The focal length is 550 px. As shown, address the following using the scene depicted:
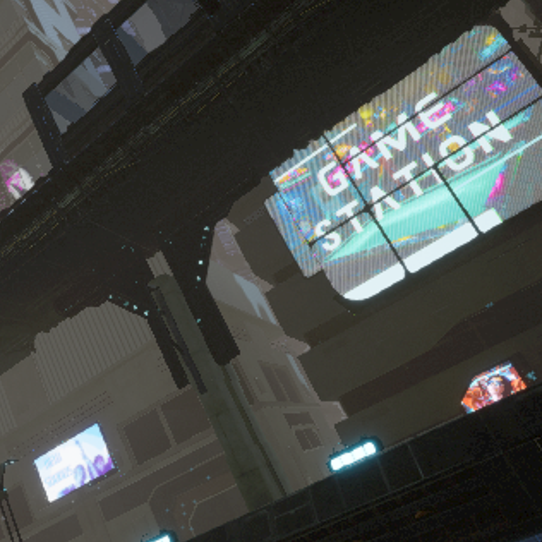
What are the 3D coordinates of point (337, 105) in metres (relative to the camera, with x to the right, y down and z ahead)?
(1.69, -4.50, 17.15)

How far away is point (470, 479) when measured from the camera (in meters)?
10.3

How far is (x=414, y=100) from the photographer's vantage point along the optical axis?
22.8m

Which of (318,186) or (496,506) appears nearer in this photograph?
(496,506)

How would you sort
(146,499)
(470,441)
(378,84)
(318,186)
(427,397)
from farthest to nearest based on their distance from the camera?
(146,499) > (318,186) > (427,397) > (378,84) > (470,441)

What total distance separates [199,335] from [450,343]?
10.7 metres

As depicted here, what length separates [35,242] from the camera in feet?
50.1

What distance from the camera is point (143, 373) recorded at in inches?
1145

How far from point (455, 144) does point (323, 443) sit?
1934cm

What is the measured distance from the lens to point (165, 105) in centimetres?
1443

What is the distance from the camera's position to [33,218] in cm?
1526

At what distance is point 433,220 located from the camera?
21.6m

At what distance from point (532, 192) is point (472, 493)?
43.2ft

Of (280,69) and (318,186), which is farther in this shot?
(318,186)

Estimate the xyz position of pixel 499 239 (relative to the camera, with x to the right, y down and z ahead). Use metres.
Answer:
(8.13, -0.90, 22.34)

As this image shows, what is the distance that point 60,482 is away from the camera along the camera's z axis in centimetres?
2894

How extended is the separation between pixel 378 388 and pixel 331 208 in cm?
730

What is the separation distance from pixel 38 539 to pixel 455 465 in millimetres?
27987

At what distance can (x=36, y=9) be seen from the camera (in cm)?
4164

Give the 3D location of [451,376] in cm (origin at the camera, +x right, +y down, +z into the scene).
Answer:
(623, 387, 2036)

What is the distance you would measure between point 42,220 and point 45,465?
20516mm

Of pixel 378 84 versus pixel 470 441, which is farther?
pixel 378 84

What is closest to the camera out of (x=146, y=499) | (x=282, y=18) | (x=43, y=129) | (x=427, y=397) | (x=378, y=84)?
(x=282, y=18)
